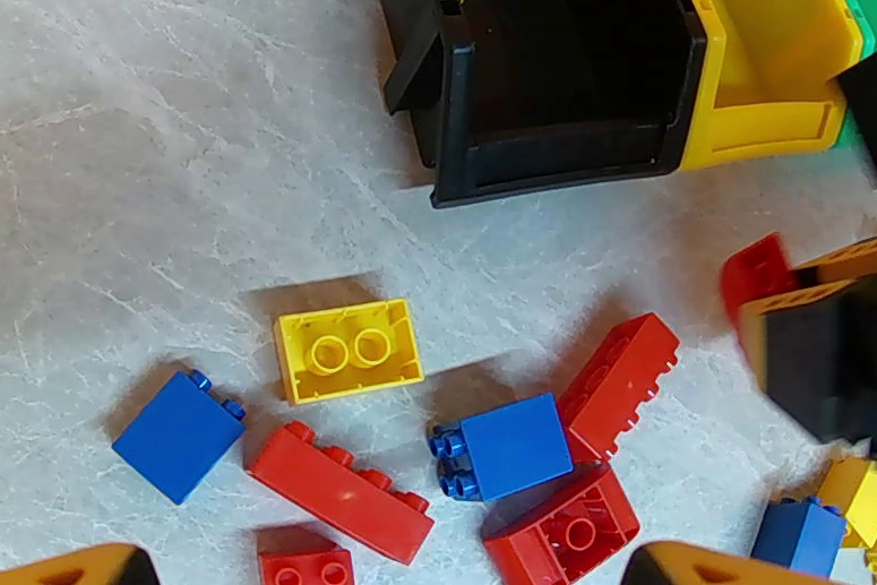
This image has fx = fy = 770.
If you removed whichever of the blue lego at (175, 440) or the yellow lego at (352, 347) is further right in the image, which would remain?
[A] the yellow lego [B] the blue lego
B
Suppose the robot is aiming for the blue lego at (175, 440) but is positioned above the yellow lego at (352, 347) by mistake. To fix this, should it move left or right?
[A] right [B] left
B
